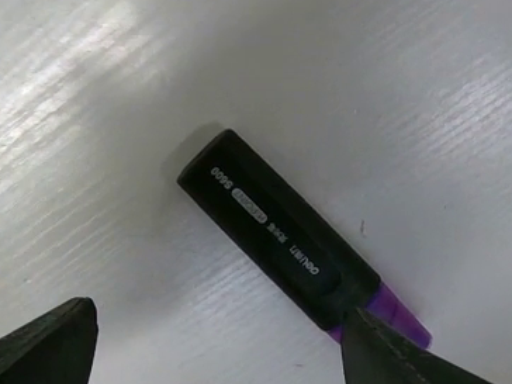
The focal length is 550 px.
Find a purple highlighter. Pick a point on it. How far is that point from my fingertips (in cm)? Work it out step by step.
Where the fingertips would meet: at (215, 316), depth ~ 14.9 cm
Purple highlighter: at (252, 203), depth ~ 17.0 cm
Ahead = object depth - fingertip depth = 17.0 - 14.9 = 2.1 cm
Right of the fingertips ~ 1.1 cm
Down from the fingertips ~ -3.2 cm
Distance = sqrt(ahead**2 + right**2 + down**2) = sqrt(2.1**2 + 1.1**2 + (-3.2)**2) = 4.0 cm
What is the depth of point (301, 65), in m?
0.17
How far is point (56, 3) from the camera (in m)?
0.16
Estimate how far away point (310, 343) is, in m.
0.21
